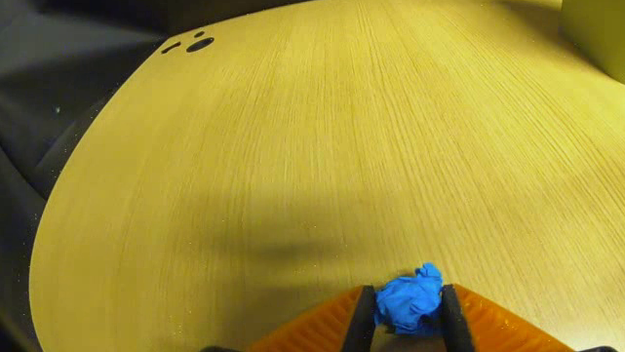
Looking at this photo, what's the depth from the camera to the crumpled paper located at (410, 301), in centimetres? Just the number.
12.5
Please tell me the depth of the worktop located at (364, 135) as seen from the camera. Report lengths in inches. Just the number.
9.3
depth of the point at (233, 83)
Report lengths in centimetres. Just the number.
34.8
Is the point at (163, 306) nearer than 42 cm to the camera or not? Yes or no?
Yes
